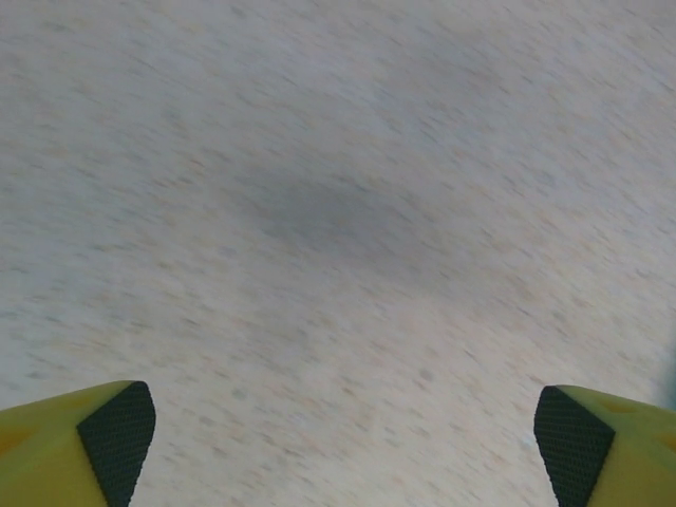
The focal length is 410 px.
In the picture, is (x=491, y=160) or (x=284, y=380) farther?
(x=491, y=160)

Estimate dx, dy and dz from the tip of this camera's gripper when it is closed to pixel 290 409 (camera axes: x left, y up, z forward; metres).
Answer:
(0.024, -0.042, 0.108)

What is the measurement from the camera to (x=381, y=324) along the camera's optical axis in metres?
0.216

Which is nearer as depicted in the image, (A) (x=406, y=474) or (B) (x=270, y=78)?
(A) (x=406, y=474)

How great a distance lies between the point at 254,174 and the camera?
8.86 inches

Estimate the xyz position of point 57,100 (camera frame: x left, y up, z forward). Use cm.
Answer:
(15.1, 8.2, 21.9)

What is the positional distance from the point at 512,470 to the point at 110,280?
0.739ft

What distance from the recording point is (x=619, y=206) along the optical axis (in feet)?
0.829

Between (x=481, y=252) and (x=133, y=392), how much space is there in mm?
195

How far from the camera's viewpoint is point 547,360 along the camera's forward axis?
8.83 inches

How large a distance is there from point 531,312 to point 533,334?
0.040ft

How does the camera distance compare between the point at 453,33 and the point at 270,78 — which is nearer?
the point at 270,78

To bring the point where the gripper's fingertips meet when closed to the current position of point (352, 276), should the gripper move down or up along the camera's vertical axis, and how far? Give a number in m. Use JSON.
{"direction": "up", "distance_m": 0.022}

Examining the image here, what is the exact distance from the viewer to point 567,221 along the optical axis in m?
0.245

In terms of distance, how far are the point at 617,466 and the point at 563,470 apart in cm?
1.8

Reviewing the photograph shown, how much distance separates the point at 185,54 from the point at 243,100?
44 mm

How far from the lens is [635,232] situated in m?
0.250

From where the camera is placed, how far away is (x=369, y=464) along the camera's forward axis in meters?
0.200

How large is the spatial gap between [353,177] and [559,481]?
0.177 m

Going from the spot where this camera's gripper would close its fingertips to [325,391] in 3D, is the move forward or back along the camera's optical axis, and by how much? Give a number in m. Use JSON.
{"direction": "forward", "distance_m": 0.112}

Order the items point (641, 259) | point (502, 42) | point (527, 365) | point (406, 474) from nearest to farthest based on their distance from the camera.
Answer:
point (406, 474) < point (527, 365) < point (641, 259) < point (502, 42)

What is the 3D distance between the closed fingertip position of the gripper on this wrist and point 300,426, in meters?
0.120

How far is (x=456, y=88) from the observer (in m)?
0.255

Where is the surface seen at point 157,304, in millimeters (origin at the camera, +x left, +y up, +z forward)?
(89, -26, 203)

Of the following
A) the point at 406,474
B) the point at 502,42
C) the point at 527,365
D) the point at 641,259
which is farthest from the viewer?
the point at 502,42

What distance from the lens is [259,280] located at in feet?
0.698

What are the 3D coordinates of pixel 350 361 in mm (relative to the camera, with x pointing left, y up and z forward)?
(-6, -55, 210)
